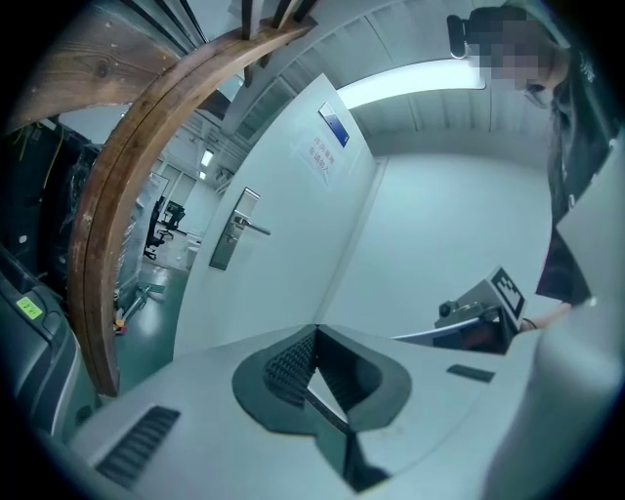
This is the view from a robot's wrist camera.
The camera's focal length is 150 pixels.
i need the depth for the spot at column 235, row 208 The spot at column 235, row 208 appears at a camera distance of 0.520 metres.
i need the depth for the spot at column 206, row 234 The spot at column 206, row 234 appears at a camera distance of 0.474 metres.
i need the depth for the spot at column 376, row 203 The spot at column 376, row 203 appears at a camera distance of 1.090 metres.
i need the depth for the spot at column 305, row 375 The spot at column 305, row 375 appears at a camera distance of 0.088 metres.
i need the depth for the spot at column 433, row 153 The spot at column 433, row 153 appears at a camera distance of 0.903 metres.
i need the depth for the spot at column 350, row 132 The spot at column 350, row 132 appears at a camera distance of 0.832 metres.
